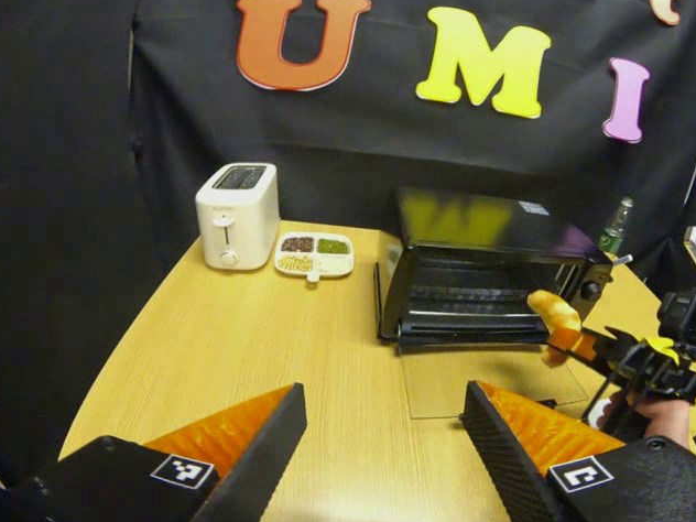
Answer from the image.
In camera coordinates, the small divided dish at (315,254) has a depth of 26.1 in.
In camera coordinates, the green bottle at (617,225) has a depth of 25.6 in.
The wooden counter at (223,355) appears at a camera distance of 17.6 in.
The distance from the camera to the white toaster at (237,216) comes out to 21.6 in.
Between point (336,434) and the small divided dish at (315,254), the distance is 15.3 in.
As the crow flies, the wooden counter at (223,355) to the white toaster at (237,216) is 9.7 in.
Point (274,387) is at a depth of 16.2 in.
